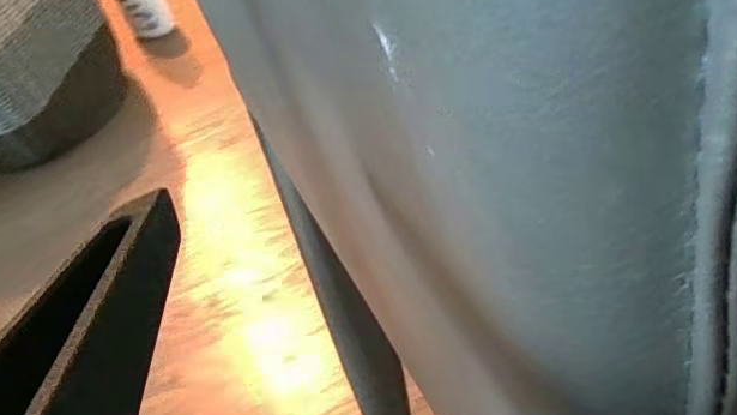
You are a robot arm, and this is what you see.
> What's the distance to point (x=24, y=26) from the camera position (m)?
About 1.24 metres.
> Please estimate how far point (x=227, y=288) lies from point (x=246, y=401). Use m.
About 0.20 metres.
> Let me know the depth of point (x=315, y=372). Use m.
About 0.95 metres.
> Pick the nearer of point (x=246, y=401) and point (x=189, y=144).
Point (x=246, y=401).
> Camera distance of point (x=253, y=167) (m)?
About 1.28 metres.
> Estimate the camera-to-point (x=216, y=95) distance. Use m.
About 1.45 metres.
